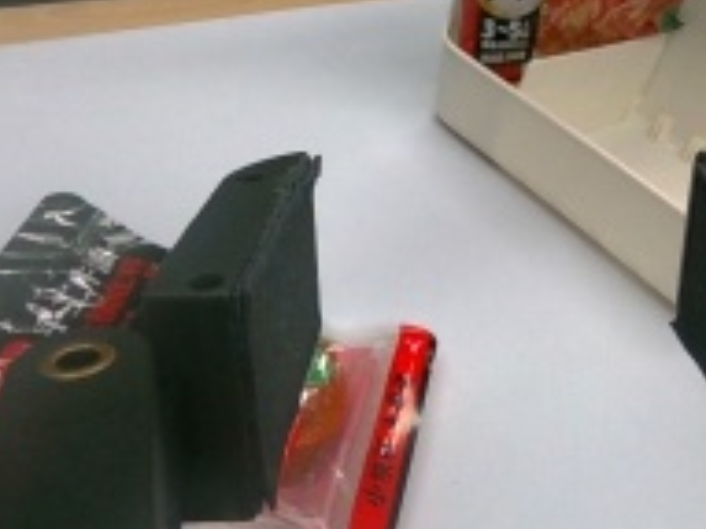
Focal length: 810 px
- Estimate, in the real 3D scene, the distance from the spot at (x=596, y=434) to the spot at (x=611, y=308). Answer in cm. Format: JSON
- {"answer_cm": 8}
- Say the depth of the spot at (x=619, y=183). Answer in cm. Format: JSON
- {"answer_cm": 35}
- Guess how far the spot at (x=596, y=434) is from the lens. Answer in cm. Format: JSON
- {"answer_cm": 30}
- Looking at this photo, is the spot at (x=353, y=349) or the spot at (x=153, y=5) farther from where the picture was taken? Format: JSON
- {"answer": "spot at (x=153, y=5)"}
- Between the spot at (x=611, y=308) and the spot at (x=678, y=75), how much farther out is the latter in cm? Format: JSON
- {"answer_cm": 10}
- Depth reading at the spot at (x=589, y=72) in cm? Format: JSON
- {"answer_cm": 43}
